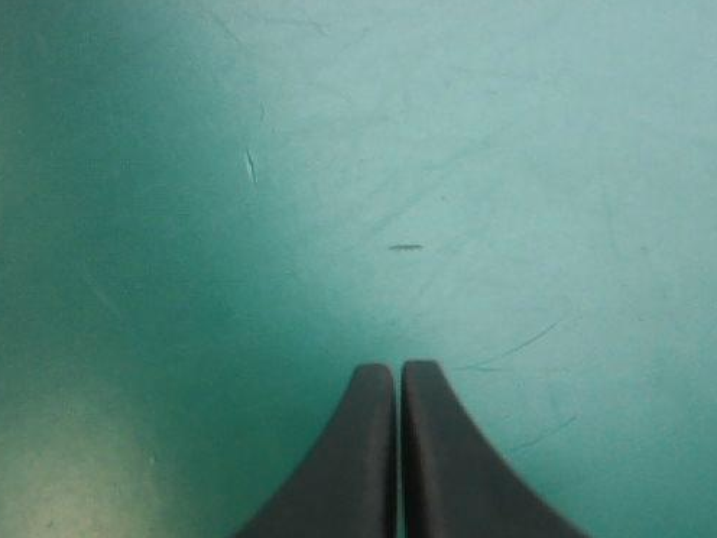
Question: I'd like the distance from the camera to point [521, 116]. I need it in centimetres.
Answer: The camera is 21.1 centimetres from point [521, 116].

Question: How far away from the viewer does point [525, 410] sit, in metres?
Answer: The depth is 0.199 metres.

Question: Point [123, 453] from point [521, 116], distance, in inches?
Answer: roughly 5.8 inches

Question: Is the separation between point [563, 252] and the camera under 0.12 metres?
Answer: No

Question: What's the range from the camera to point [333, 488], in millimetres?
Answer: Estimated at 81 millimetres.

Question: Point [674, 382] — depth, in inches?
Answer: I'd estimate 7.9 inches.

